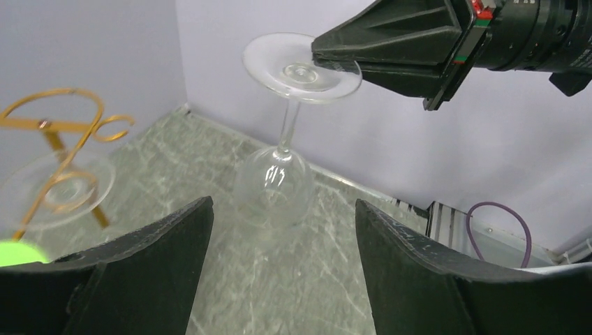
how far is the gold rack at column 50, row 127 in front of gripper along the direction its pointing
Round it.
11 centimeters.
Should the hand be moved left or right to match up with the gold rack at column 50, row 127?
Left.
